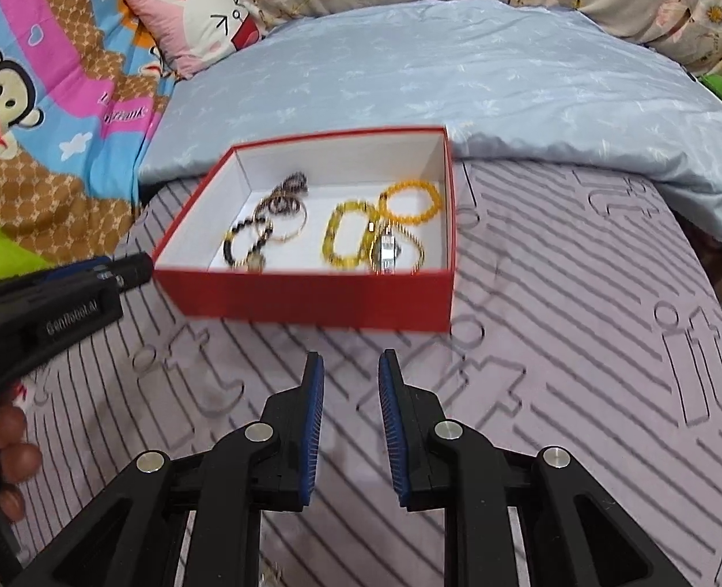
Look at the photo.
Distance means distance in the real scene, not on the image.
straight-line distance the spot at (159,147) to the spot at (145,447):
447 millimeters
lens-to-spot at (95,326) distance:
105 millimeters
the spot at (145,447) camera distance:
219 millimeters
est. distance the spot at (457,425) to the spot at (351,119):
401 millimeters
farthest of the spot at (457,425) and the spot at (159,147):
The spot at (159,147)
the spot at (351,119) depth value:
398 millimeters
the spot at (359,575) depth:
157 millimeters
